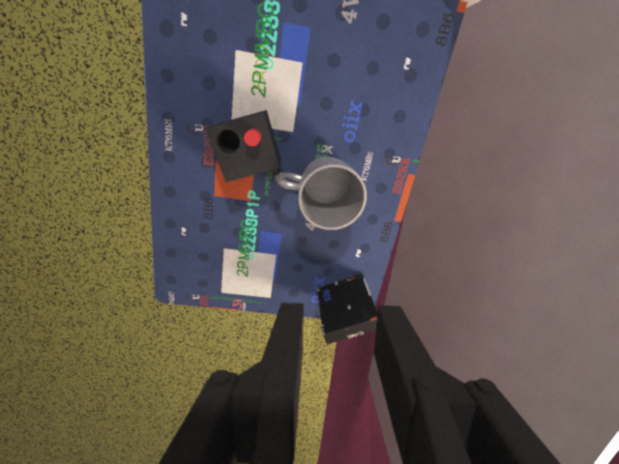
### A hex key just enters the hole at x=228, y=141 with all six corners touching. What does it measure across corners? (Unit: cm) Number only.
2.8

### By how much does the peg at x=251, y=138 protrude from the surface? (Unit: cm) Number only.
1.8

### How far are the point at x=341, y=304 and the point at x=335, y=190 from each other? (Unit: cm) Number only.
17.2

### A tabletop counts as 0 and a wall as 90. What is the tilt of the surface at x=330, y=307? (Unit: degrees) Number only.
90

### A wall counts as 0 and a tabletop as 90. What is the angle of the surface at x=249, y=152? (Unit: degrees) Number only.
90

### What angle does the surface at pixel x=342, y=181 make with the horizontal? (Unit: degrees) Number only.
0

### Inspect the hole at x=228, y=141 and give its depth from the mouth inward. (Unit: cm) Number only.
5.0

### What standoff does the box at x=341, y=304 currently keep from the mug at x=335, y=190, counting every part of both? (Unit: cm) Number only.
13.0

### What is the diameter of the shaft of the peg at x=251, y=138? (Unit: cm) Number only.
1.7

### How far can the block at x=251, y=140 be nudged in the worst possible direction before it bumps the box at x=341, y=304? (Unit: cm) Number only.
22.4

